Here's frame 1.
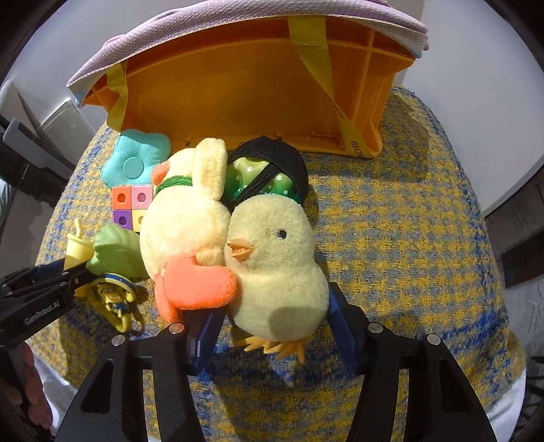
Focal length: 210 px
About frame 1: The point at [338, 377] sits 4.3 inches from the camera.
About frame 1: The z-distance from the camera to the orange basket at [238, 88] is 5.2 inches.
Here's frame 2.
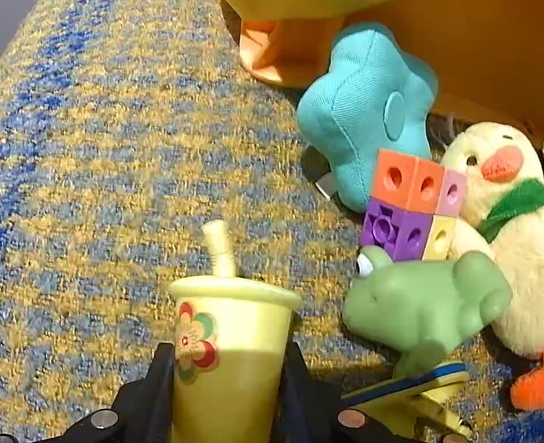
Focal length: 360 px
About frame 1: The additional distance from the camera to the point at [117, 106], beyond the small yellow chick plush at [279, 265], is 1.3 inches.
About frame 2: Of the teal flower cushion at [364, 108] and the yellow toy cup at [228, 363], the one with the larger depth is the teal flower cushion.
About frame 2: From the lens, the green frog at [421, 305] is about 4.0 inches away.
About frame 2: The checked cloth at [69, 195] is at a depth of 5.3 inches.
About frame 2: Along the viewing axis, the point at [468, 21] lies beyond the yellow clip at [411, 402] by 1.1 inches.
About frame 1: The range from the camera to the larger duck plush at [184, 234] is 3.8 inches.
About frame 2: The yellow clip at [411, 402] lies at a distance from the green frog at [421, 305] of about 1.4 inches.
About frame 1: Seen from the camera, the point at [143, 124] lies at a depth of 6.2 inches.
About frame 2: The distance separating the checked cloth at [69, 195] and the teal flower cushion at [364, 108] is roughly 4.9 inches.
